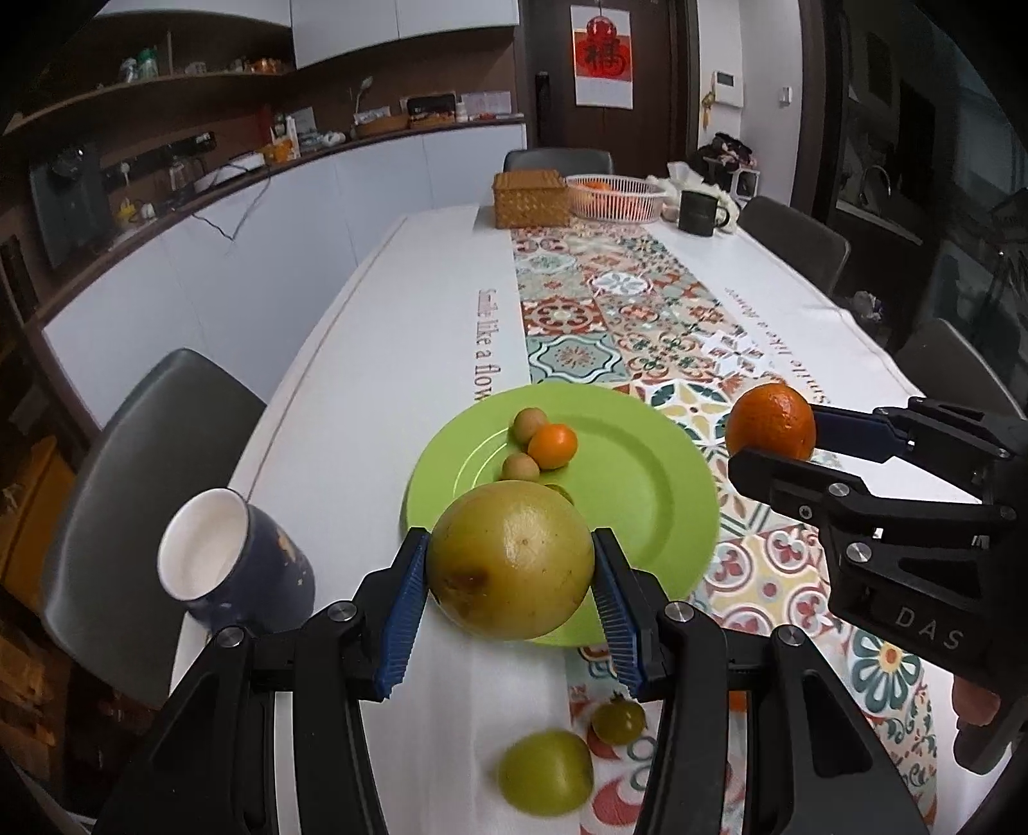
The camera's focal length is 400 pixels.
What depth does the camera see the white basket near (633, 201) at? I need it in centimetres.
About 71.1 cm.

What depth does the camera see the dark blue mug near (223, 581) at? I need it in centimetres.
About 15.6 cm.

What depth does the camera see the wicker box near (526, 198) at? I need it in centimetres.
About 69.8 cm.

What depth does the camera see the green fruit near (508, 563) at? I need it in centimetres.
About 8.9 cm.

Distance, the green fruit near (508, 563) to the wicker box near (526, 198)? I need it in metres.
It's about 0.797 m.

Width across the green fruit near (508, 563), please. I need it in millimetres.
Best guess: 44 mm.

